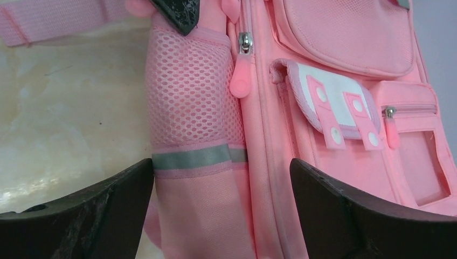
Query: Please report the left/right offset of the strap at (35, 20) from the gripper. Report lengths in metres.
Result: For the strap at (35, 20): 0.142 metres left.
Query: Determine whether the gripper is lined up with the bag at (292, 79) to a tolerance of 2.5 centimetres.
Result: nope
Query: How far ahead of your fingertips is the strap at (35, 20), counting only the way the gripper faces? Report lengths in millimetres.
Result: 96 millimetres from the fingertips.
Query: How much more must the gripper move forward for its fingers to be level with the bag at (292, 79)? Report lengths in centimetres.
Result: The bag at (292, 79) is 5.0 centimetres ahead.
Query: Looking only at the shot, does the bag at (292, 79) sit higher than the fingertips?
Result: Yep.
